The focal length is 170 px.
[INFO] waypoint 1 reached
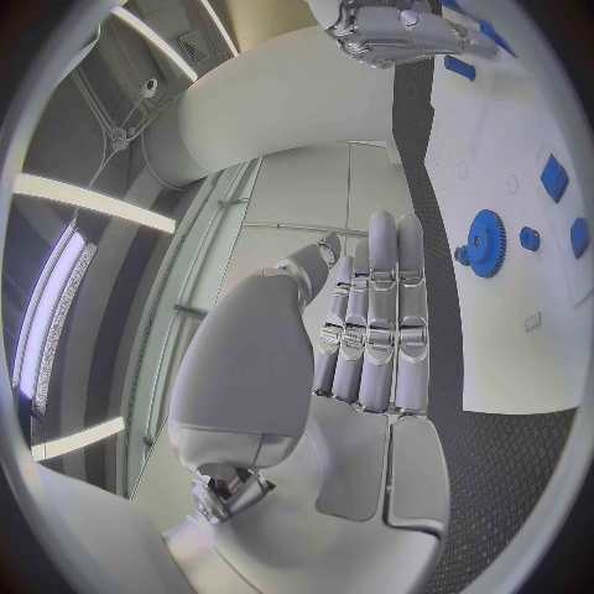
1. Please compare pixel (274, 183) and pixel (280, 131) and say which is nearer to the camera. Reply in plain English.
Looks like pixel (280, 131).
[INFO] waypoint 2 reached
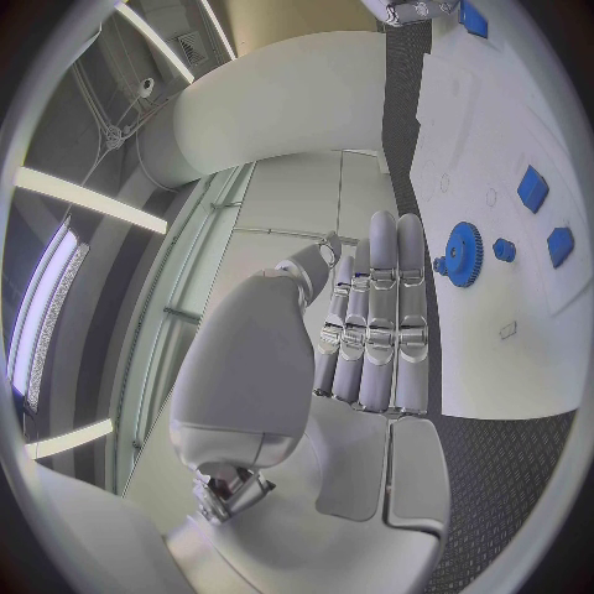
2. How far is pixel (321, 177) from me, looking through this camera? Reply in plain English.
It's 1314 mm away.
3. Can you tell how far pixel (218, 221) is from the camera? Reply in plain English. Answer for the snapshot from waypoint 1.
Its depth is about 1697 mm.
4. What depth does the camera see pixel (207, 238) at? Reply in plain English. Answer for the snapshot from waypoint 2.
1587 mm.
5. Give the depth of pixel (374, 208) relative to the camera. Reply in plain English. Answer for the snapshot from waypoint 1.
1098 mm.
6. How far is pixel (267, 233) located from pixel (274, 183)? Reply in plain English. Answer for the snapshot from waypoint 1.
I'd say 445 mm.
